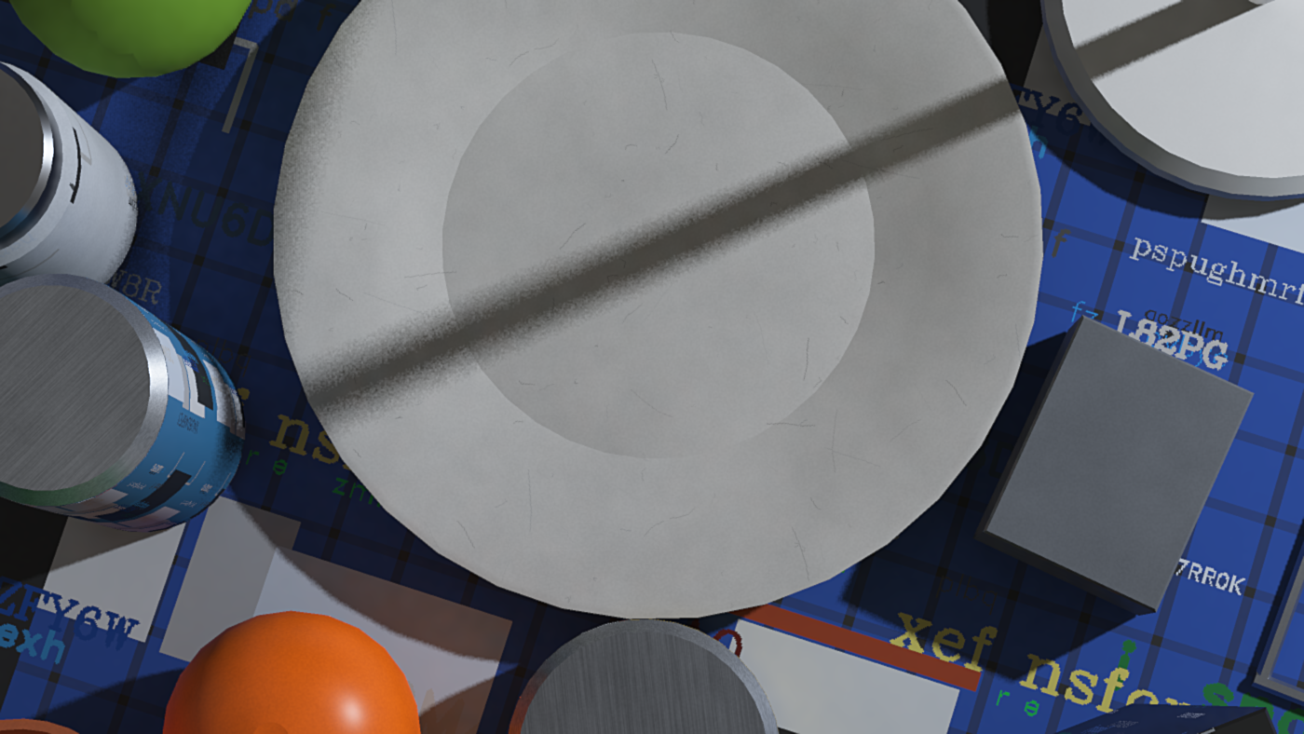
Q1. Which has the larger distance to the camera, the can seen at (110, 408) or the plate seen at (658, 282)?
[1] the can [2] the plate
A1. 2

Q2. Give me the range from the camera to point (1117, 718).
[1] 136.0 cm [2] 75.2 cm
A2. 2

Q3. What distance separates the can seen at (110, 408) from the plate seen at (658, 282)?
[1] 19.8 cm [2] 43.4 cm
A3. 1

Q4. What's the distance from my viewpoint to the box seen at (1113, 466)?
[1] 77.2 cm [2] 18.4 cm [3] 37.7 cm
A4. 1

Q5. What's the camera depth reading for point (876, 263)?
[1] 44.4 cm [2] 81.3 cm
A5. 2

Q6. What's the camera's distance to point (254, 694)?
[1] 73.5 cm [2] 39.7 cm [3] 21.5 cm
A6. 1

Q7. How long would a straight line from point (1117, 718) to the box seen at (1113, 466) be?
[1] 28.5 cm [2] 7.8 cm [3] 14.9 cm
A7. 2

